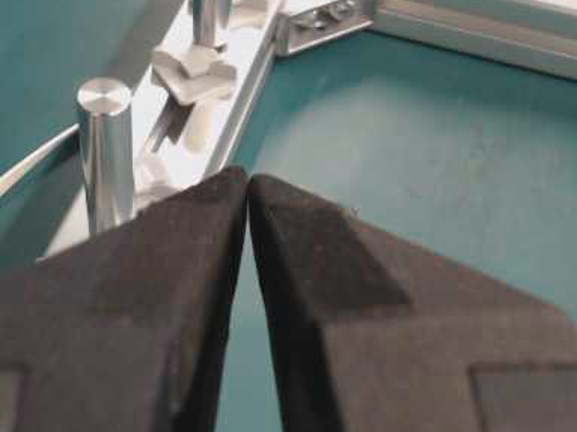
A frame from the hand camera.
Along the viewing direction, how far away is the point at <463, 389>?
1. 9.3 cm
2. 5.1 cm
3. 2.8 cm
1
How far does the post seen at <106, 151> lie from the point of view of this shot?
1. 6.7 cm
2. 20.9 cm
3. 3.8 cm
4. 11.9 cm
2
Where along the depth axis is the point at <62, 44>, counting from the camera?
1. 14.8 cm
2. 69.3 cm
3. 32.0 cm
3
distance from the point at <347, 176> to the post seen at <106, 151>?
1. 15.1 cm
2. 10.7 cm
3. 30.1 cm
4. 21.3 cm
2
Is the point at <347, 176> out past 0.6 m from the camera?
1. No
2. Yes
1
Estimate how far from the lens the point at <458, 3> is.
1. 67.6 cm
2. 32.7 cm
2
